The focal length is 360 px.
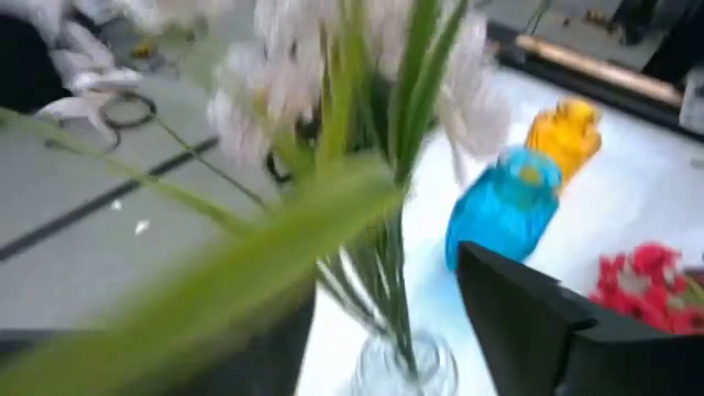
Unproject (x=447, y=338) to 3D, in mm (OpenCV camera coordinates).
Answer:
(79, 118, 305)

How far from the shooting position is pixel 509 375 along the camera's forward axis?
80 mm

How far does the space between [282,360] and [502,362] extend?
0.170ft

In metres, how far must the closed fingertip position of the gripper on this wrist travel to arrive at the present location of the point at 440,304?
0.240

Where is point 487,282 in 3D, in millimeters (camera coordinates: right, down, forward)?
(33, 20, 89)

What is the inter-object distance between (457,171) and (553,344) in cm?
39.4

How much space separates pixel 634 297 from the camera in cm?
31.3

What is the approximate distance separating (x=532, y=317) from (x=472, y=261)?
0.097 ft

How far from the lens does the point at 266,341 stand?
2.58 inches

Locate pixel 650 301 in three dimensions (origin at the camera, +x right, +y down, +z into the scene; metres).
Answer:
(0.256, 0.087, 0.305)

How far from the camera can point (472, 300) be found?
100 mm

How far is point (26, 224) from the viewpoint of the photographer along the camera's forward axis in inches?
51.72

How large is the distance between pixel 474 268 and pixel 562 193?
0.416 m

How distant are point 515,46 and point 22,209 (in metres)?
1.759

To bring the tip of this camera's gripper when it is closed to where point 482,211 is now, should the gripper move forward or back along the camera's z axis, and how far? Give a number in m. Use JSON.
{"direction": "forward", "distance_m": 0.170}

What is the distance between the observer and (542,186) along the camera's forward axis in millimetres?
263

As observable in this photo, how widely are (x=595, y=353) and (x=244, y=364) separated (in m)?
0.055

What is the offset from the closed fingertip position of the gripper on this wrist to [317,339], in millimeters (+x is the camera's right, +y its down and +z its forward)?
(-41, 96, 187)

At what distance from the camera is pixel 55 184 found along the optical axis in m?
1.456

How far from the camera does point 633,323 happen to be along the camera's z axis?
2.38 inches

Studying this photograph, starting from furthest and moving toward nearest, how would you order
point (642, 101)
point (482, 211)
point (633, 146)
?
point (642, 101) → point (633, 146) → point (482, 211)

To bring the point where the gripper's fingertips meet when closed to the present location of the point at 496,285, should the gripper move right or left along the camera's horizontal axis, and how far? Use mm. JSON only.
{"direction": "right", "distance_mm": 23}

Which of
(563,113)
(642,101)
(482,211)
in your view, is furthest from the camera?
(642,101)

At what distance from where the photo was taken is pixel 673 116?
0.566 meters

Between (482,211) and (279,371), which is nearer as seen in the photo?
(279,371)

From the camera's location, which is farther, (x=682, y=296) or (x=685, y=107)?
(x=685, y=107)

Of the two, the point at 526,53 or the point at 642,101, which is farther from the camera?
the point at 526,53
